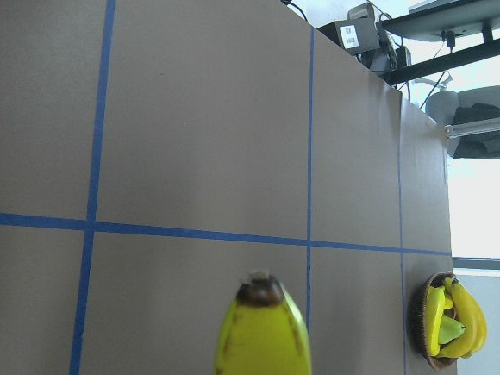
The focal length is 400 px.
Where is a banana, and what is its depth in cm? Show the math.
Location: (263, 346)
Endpoints: (221, 328), (305, 328)
Apparent size = 305 - 221 = 84 px
Real size ~ 2.8 cm
Depth = focal length * real size / apparent size = 400 * 2.8 / 84 = 13.3 cm
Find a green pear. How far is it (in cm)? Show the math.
Location: (451, 328)
Endpoints: (444, 343), (454, 320)
Apparent size = sqrt((454 - 444)**2 + (343 - 320)**2) = 25 px
Real size ~ 6.0 cm
Depth = focal length * real size / apparent size = 400 * 6.0 / 25 = 96.0 cm
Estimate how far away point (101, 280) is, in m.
0.400
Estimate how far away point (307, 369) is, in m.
0.129
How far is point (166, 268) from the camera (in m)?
0.458
